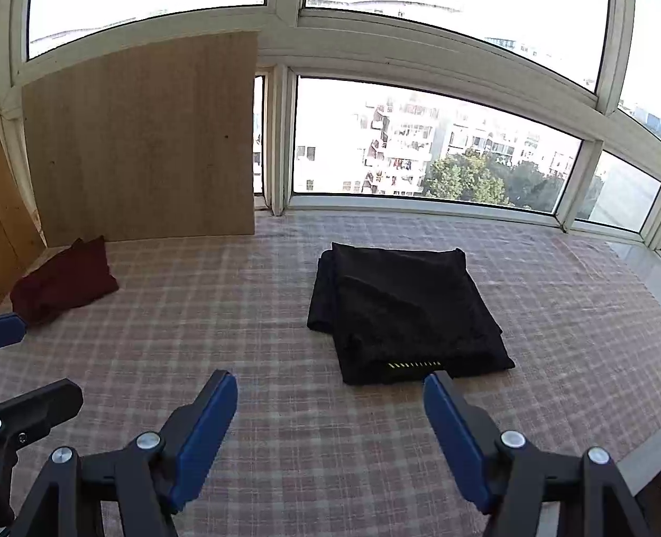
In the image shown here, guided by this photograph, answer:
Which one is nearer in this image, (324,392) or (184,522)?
(184,522)

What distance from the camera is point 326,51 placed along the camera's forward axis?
18.63 inches

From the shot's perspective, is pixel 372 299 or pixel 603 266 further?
pixel 603 266

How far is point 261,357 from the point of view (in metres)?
0.40

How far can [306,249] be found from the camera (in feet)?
1.93

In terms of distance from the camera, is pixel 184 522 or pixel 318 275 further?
pixel 318 275

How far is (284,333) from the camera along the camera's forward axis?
43.3 cm

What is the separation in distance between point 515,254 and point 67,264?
0.93m

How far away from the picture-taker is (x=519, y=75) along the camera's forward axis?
51.2 cm

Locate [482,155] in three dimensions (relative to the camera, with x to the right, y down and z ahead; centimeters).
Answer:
(36.6, -27.9, 69.7)

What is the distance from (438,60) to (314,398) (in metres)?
0.60

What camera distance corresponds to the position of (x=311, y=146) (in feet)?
2.15

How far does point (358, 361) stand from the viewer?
371mm

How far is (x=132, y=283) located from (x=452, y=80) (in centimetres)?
68.9

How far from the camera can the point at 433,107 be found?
2.023 feet

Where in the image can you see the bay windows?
[434,143]

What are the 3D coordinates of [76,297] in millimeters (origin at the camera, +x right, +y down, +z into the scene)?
(-428, 40, 427)

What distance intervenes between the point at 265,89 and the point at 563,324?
27.66 inches
